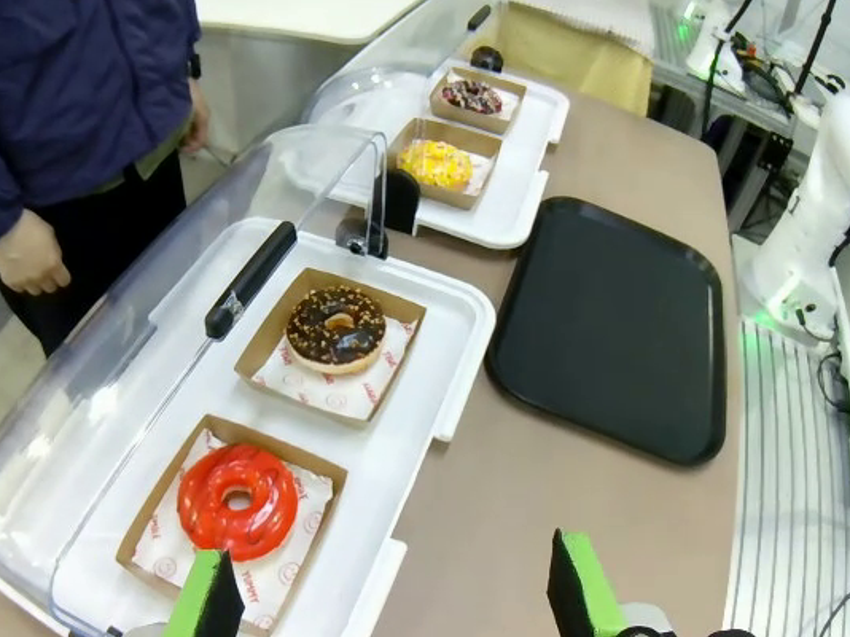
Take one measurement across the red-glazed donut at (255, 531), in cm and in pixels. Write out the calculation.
Actual span ~ 9.2 cm
Edge pixels: (182, 481), (293, 521)
Span in pixels = sqrt((293 - 182)**2 + (521 - 481)**2) = 118 px
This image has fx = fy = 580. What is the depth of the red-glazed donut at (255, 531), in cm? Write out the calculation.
Depth = focal length * actual span / span in pixels = 580 * 9.2 / 118 = 45.2 cm
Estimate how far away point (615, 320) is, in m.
0.589
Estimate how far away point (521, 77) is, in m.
0.915
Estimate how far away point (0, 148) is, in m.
0.556
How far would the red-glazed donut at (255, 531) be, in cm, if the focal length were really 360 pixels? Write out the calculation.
Depth = focal length * actual span / span in pixels = 360 * 9.2 / 118 = 28.1 cm
